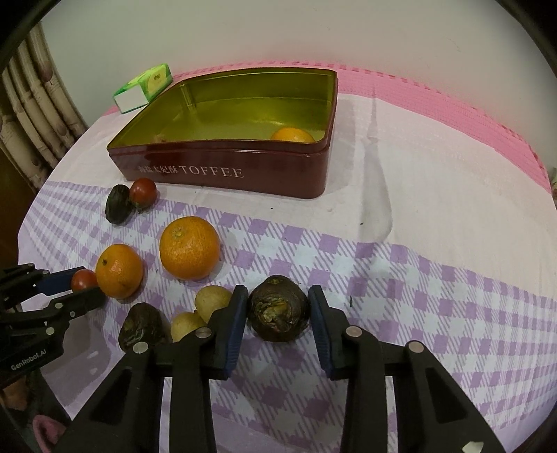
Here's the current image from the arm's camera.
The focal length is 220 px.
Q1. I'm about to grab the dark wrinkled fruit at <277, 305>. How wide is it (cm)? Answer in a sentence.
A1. The width across the dark wrinkled fruit at <277, 305> works out to 3.3 cm.

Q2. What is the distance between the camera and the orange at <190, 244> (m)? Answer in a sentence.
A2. The orange at <190, 244> sits 0.120 m from the camera.

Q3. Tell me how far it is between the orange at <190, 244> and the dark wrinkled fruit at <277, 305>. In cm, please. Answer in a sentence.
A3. The estimated distance from the dark wrinkled fruit at <277, 305> to the orange at <190, 244> is 6.2 cm.

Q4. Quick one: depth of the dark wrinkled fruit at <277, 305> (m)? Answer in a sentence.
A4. Measured from the camera, the dark wrinkled fruit at <277, 305> is 0.106 m away.

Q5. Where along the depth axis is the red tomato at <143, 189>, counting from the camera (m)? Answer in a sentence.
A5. In camera coordinates, the red tomato at <143, 189> has a depth of 0.165 m.

